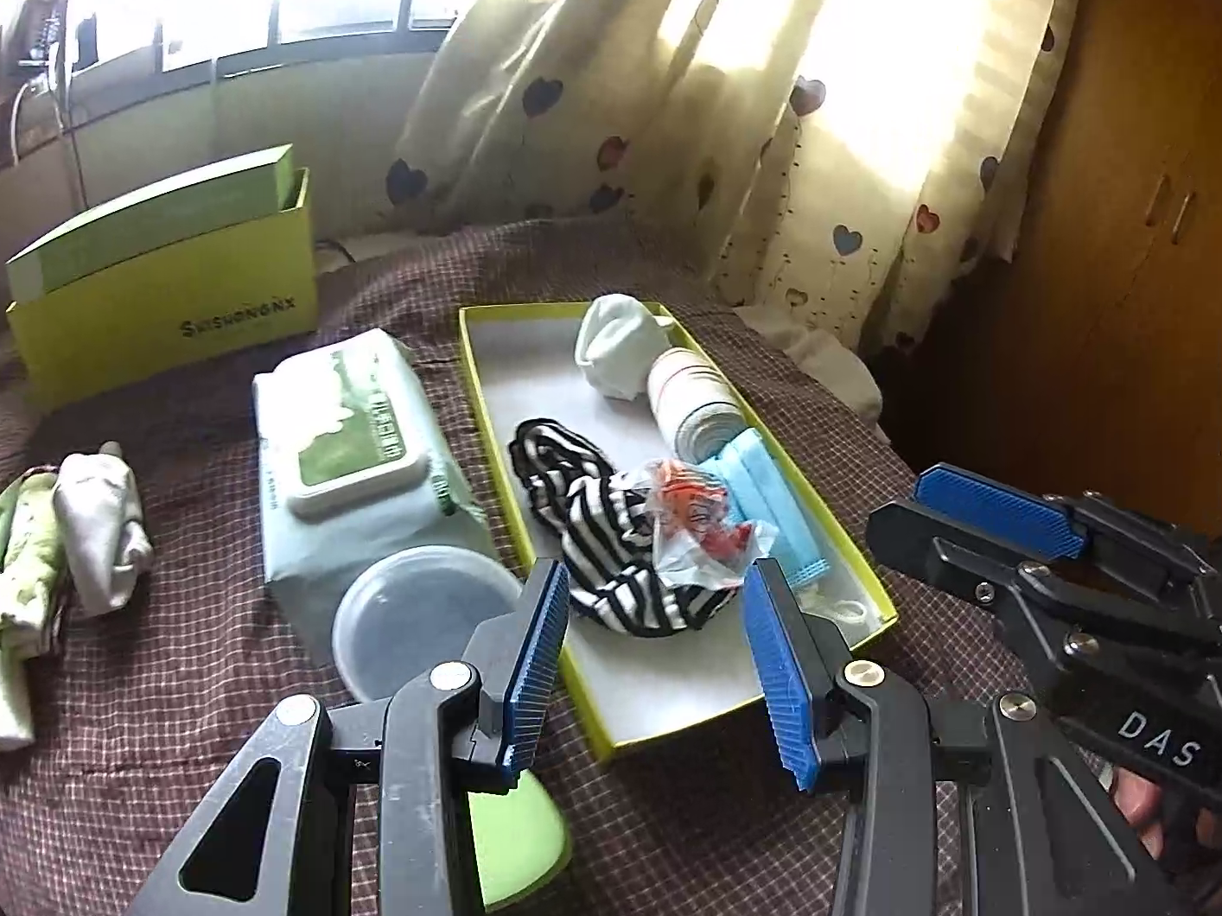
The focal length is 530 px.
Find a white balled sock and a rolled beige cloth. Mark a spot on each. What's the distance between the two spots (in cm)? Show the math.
White balled sock: at (620, 353), depth ~ 33.0 cm
Rolled beige cloth: at (690, 404), depth ~ 28.7 cm
Offset across the image ~ 5.3 cm
Depth offset = 33.0 - 28.7 = 4.3 cm
Straight-line distance = sqrt(offset across the image**2 + depth offset**2) = sqrt(5.3**2 + 4.3**2) = 6.8 cm
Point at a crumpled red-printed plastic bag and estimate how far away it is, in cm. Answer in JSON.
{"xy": [698, 525], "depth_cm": 22.8}
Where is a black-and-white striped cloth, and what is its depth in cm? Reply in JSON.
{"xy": [586, 525], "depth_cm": 23.1}
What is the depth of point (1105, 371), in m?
0.643
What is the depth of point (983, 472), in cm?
89.9
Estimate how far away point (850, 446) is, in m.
0.370
